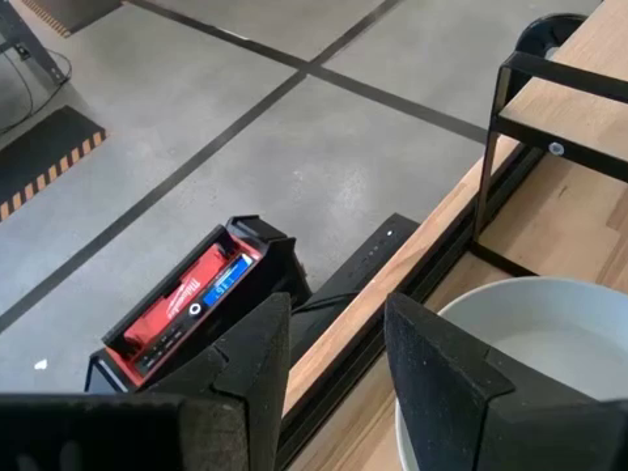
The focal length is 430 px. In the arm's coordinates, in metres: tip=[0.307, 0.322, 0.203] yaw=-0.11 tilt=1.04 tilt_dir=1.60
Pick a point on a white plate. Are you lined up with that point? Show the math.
White plate: at (568, 326)
Where the gripper would land if it went straight down: (397, 467)
Gap right in the picture ≈ 0.128 m
Gap up in the picture ≈ 0.081 m
Picture right, in the arm's axes = (cos(yaw), sin(yaw)) = (cos(-0.11), sin(-0.11)) = (0.994, -0.110)
Picture up, in the arm's axes = (-sin(yaw), cos(yaw)) = (0.110, 0.994)
Move = gap right * picture right + gap up * picture up = 0.128 * (0.994, -0.110) + 0.081 * (0.110, 0.994) = (0.136, 0.066) m
Goal = tip + move = (0.307, 0.322) + (0.136, 0.066) = (0.443, 0.388) m
Distance to move = sqrt(0.136^2 + 0.066^2) = 0.151 m
Lined up (within 0.02 m)? 0.151 >= 0.02, so no
